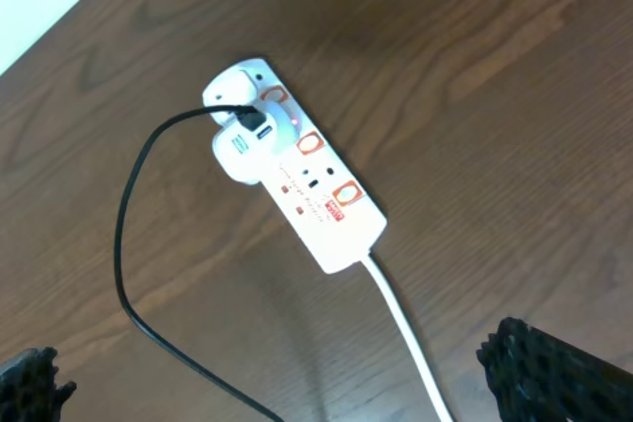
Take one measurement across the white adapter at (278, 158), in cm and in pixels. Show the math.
Physical size ≈ 20.5 cm
Opposite edges: (216, 78), (358, 261)
Size in the image = √((358 − 216)² + (261 − 78)²) = 232 px
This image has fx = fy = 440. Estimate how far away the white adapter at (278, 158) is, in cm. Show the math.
Distance from the camera = focal length × physical size ÷ size in the image = 440 × 20.5 ÷ 232 = 38.9 cm
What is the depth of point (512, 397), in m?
0.076
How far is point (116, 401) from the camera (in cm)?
43.0
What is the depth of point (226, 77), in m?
0.394
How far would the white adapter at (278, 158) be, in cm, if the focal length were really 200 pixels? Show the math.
Distance from the camera = focal length × physical size ÷ size in the image = 200 × 20.5 ÷ 232 = 17.7 cm
